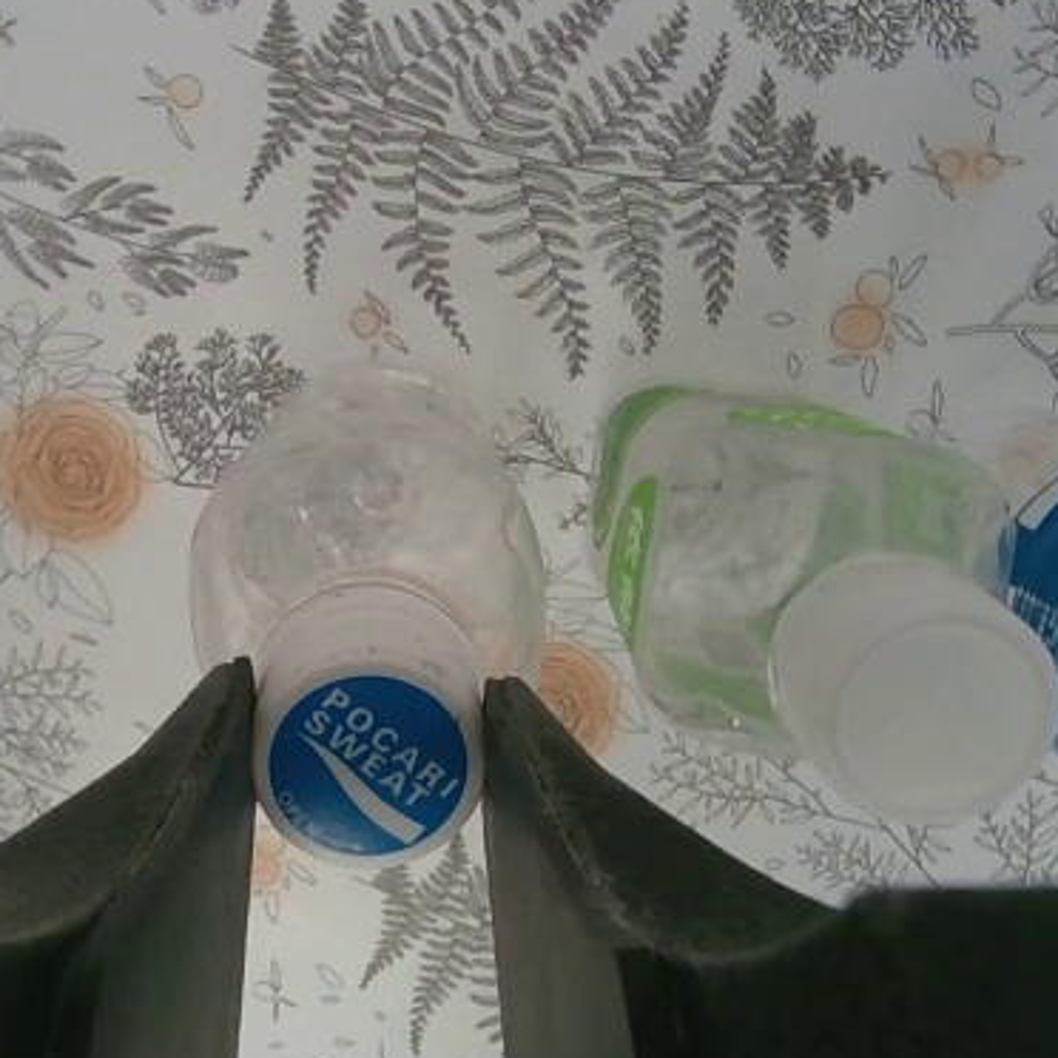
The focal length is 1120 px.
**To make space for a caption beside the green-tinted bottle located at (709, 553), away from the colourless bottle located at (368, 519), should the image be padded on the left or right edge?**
right

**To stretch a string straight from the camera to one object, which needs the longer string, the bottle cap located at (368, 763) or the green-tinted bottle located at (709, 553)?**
the green-tinted bottle

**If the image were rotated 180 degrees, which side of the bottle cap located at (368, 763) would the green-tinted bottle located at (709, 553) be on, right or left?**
left

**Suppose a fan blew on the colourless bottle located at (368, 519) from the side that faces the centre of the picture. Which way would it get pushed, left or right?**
left

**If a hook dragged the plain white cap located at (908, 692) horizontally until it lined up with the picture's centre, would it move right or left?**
left

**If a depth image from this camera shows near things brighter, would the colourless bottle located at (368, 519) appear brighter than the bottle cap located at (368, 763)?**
no

